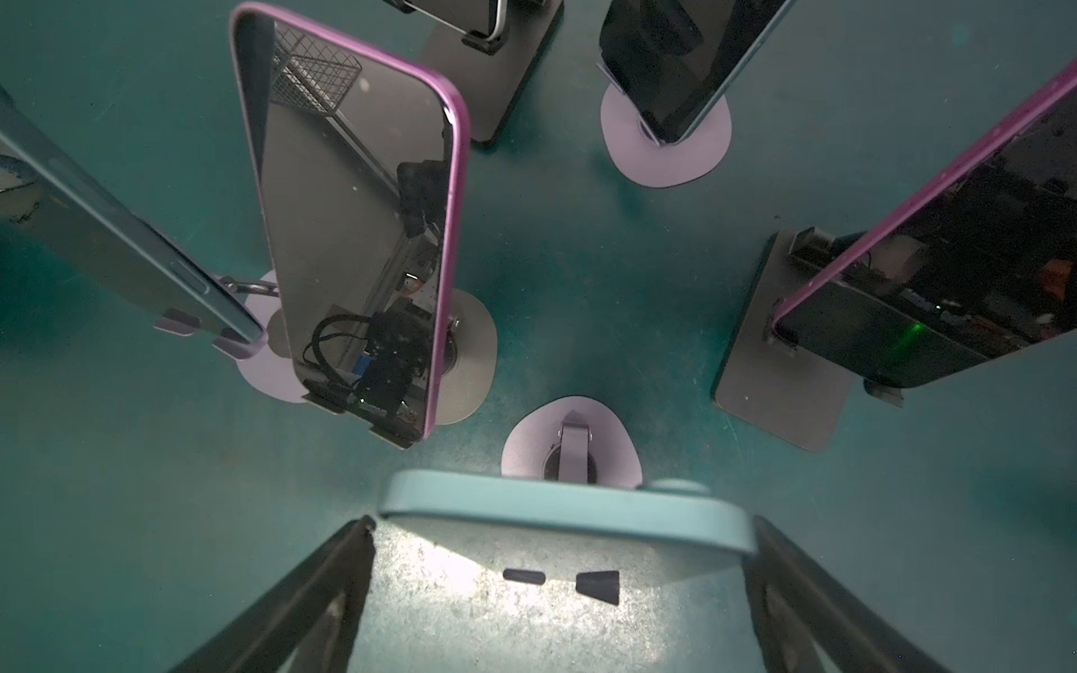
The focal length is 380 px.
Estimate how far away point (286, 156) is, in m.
0.118
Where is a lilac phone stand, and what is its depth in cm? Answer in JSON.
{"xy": [570, 442], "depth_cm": 22.2}
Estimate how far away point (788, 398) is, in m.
0.226
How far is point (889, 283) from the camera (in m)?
0.143
